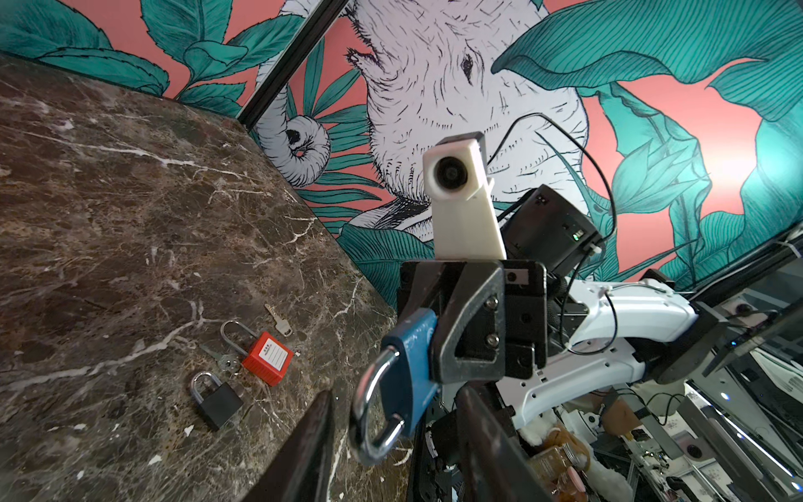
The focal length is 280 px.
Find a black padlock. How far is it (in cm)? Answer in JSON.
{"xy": [221, 403], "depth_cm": 26.8}
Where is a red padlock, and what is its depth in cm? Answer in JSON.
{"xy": [269, 358], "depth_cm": 32.4}
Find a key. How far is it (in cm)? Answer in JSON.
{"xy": [282, 326], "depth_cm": 39.6}
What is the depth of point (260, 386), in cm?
31.8
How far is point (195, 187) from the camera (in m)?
0.434
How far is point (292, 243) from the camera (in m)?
0.540
